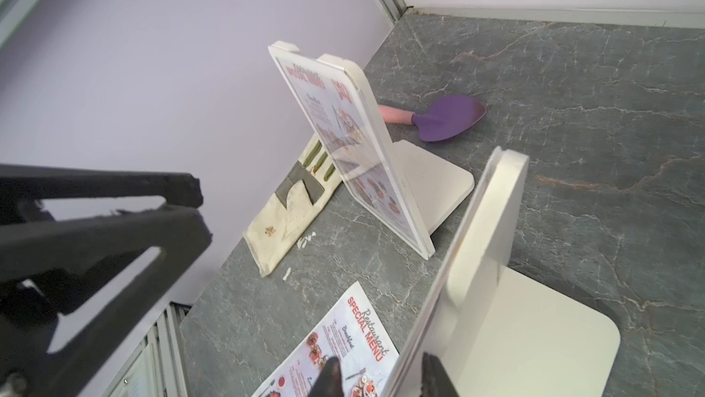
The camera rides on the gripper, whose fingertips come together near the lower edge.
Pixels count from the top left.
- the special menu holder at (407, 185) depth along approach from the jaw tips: 19.0 centimetres.
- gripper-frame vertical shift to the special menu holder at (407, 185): Down by 2.6 centimetres.
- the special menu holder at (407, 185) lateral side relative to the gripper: Right.
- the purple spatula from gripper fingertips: 36.9 centimetres.
